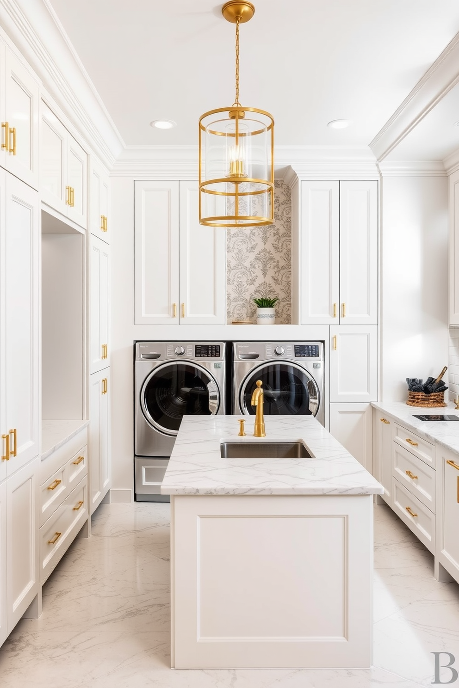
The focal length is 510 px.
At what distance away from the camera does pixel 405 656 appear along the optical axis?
193 cm

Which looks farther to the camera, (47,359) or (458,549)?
(47,359)

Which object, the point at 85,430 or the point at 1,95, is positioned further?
the point at 85,430

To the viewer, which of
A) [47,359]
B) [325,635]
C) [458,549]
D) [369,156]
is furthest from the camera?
[369,156]

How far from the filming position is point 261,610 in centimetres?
176

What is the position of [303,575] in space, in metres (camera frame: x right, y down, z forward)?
(0.25, 0.80, 1.76)

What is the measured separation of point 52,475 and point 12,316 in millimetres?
867

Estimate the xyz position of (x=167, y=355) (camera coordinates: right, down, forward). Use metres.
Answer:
(-0.45, 0.08, 3.69)

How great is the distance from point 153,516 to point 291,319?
5.93 ft

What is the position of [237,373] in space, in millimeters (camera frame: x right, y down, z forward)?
(58, 214, 3658)

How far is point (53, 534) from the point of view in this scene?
2453 mm

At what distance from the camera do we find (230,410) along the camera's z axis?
146 inches

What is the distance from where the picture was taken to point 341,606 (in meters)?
1.76

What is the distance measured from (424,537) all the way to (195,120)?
2.75 m

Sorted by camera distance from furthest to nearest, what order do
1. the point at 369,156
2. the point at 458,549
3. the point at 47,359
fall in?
the point at 369,156, the point at 47,359, the point at 458,549

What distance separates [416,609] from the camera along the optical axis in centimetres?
228

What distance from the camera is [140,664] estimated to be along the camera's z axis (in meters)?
1.90

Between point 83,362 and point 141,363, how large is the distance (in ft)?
2.34

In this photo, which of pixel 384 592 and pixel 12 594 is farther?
pixel 384 592

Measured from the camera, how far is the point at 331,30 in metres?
2.18

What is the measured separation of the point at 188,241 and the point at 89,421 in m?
1.49

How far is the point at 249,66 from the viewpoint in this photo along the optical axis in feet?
8.14

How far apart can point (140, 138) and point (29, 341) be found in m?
1.97
